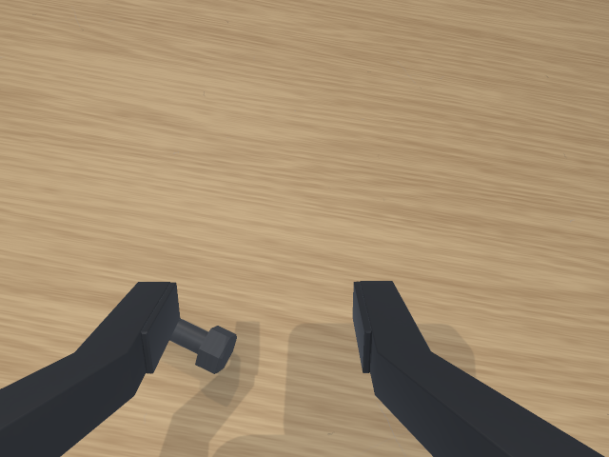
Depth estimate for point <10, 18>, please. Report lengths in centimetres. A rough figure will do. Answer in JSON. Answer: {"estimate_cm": 35}
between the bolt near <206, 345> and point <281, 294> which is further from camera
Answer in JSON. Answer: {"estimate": "point <281, 294>"}
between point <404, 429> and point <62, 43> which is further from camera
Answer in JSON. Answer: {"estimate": "point <62, 43>"}
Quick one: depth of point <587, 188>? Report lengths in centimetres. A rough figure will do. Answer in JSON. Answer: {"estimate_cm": 32}
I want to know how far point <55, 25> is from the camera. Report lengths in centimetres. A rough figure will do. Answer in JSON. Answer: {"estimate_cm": 35}
